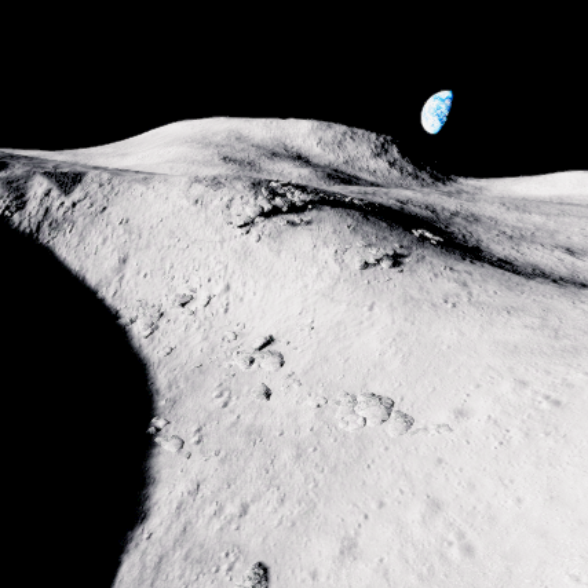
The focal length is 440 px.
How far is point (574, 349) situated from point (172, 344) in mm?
25512

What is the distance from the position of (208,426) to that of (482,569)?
1577 centimetres

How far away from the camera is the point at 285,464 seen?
64.0ft

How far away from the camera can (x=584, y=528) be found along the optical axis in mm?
11270

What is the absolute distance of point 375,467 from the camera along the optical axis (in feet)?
57.6

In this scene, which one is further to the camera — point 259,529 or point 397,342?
point 397,342

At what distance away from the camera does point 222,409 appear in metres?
25.0

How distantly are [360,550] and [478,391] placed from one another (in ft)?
32.7

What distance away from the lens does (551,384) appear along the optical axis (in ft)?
61.4

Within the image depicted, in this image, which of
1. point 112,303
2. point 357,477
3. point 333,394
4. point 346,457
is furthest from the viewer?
point 112,303

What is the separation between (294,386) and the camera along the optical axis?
25803 millimetres

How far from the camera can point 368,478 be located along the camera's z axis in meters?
17.1

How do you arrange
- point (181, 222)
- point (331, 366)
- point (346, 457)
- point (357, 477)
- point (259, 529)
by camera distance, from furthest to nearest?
point (181, 222) → point (331, 366) → point (346, 457) → point (357, 477) → point (259, 529)

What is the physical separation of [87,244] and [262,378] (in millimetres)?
23405

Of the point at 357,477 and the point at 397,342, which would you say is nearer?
the point at 357,477

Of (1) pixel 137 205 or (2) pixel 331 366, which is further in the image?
(1) pixel 137 205

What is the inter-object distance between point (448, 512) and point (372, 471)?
12.8 feet

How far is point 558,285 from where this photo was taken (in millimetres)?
33738

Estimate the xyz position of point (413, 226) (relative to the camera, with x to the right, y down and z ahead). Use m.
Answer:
(14.04, -7.75, 50.86)

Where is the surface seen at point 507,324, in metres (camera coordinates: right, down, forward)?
(13.00, 1.87, 25.75)

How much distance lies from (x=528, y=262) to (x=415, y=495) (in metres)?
38.8

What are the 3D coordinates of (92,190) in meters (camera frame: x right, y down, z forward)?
(-19.93, -10.16, 46.64)

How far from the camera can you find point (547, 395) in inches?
712
